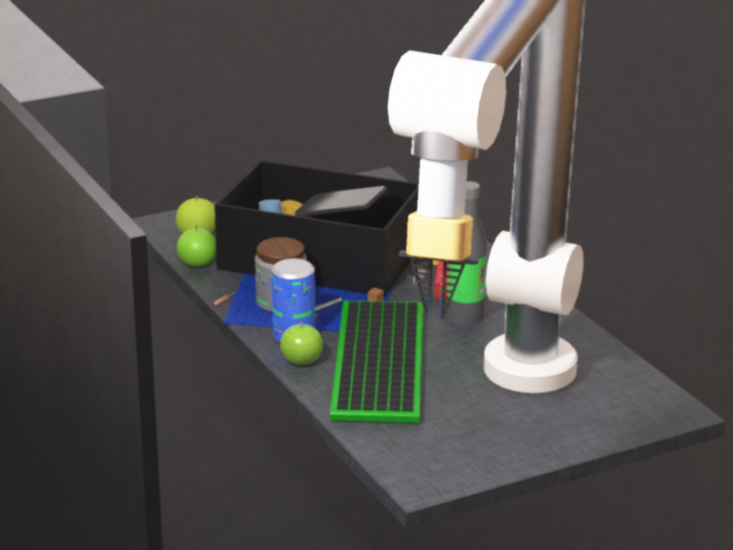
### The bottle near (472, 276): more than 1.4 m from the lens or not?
yes

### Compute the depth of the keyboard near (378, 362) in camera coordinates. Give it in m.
Approximately 2.89 m.

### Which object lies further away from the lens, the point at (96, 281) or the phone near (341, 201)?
It's the phone near (341, 201).

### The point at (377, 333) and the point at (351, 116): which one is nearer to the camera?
I'd say the point at (377, 333).

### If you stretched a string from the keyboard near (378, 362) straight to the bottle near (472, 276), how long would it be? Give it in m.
Estimated: 0.22 m.

